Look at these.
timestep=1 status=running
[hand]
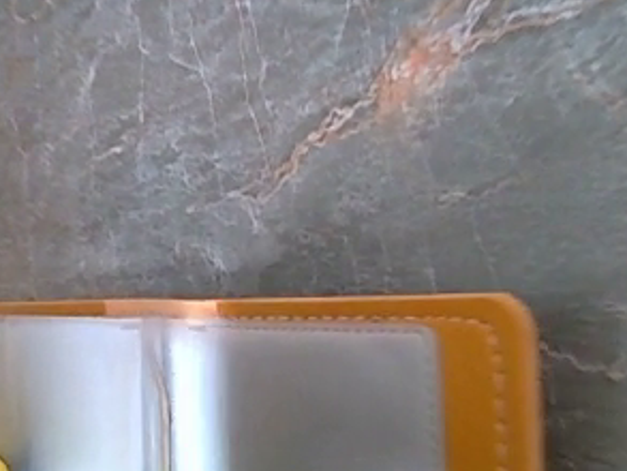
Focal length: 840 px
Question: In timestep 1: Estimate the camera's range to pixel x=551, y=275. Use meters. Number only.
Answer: 0.125

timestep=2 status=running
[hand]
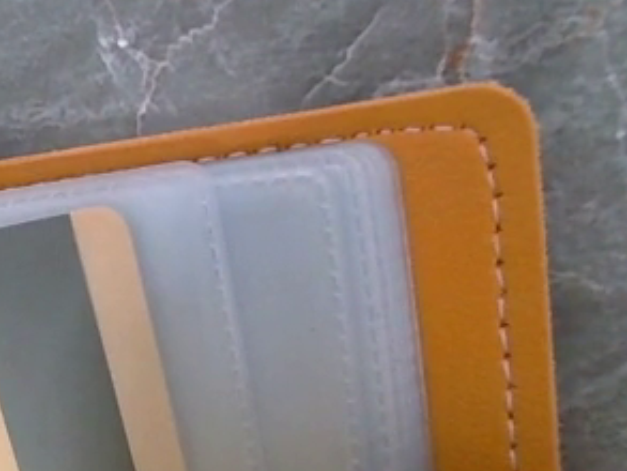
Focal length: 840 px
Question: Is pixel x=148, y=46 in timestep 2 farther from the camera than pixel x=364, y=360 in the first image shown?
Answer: Nope.

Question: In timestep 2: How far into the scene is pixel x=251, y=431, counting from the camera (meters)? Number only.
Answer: 0.082

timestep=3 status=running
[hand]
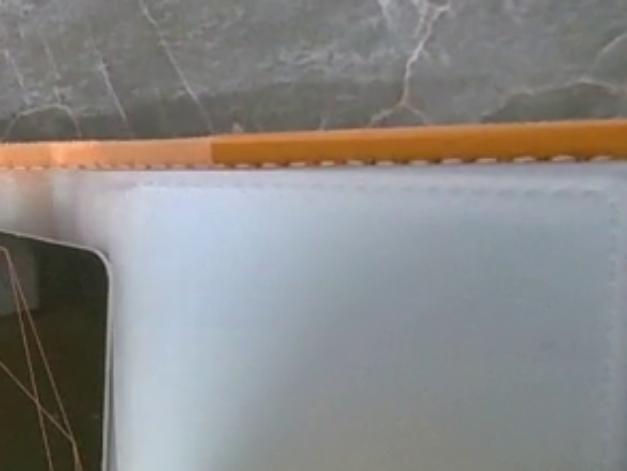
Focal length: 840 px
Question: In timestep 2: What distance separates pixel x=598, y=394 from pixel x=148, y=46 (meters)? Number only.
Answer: 0.057

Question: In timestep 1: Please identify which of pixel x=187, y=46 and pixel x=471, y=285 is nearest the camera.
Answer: pixel x=471, y=285

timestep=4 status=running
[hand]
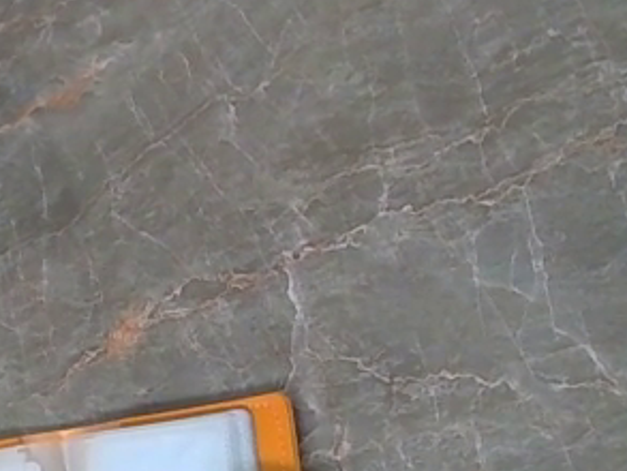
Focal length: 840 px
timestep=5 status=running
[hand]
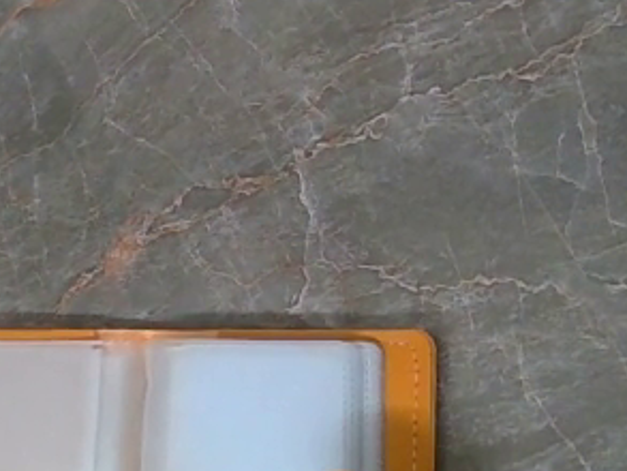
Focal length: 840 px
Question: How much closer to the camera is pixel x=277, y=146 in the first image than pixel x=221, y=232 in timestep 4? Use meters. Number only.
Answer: 0.118

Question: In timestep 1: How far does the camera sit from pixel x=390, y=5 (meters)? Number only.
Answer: 0.142

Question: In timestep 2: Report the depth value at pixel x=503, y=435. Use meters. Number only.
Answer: 0.081

